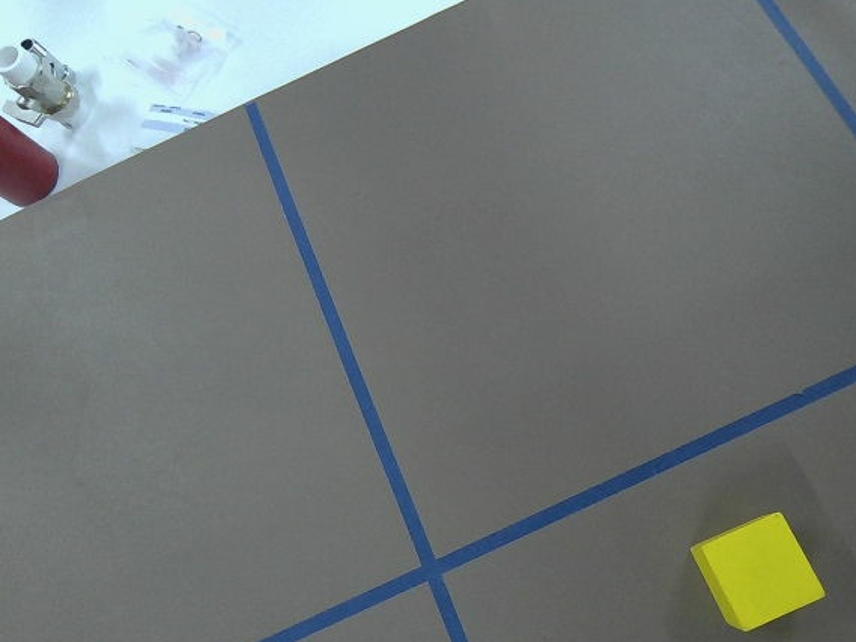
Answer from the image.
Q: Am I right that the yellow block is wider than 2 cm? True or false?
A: True.
